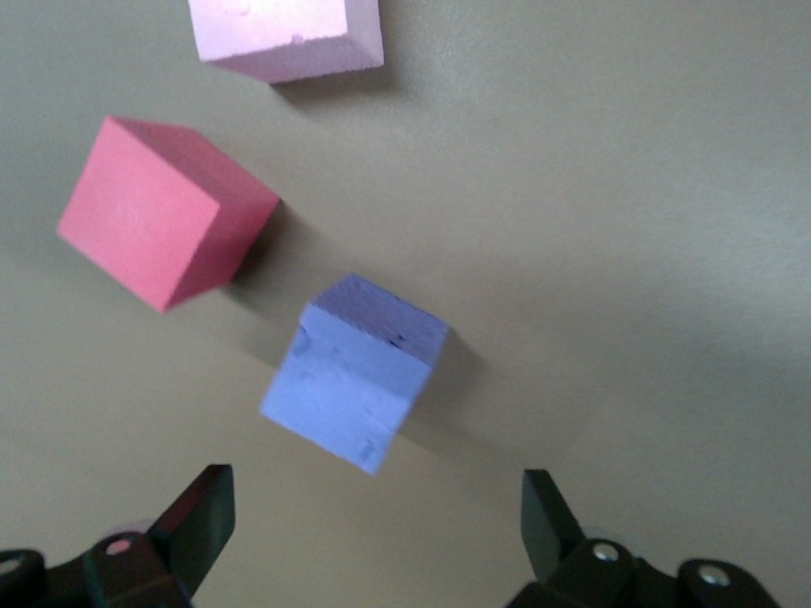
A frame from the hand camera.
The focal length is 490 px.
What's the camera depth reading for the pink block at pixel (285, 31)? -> Around 177mm
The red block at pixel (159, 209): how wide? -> Around 83mm
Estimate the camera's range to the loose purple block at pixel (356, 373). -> Around 209mm
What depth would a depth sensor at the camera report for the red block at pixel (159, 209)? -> Around 205mm
